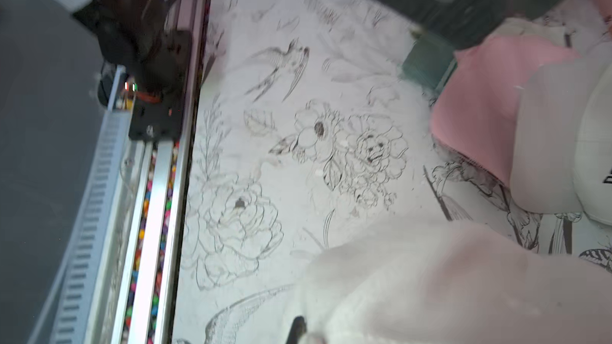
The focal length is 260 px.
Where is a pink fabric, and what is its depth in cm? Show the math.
Location: (474, 114)
Edges: (462, 153), (528, 35)
Size in the image = √((528 - 462)² + (153 - 35)²) = 135 px
Real size ≈ 17.5 cm
Distance from the camera = focal length × real size / size in the image = 260 × 17.5 / 135 = 33.7 cm
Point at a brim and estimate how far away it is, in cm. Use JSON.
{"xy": [555, 95], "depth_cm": 30.4}
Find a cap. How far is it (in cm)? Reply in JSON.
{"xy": [598, 156], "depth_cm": 29.3}
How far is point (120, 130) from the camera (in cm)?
38.2
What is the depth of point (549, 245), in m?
0.33
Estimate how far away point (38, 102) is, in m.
0.40
